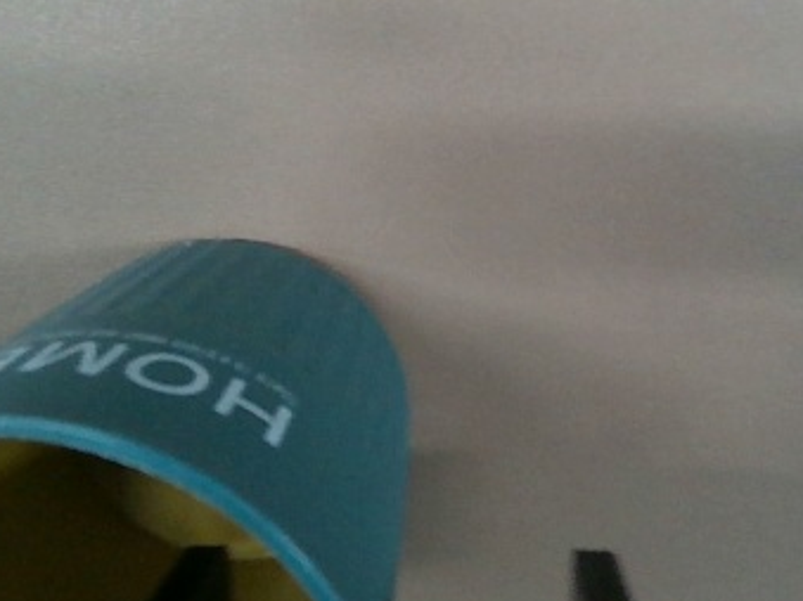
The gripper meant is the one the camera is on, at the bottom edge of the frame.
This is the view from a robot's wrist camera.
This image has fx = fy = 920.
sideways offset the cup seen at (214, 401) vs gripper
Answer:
Left by 2.3 centimetres.
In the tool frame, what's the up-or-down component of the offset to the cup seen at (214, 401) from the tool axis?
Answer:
Up by 4.6 centimetres.
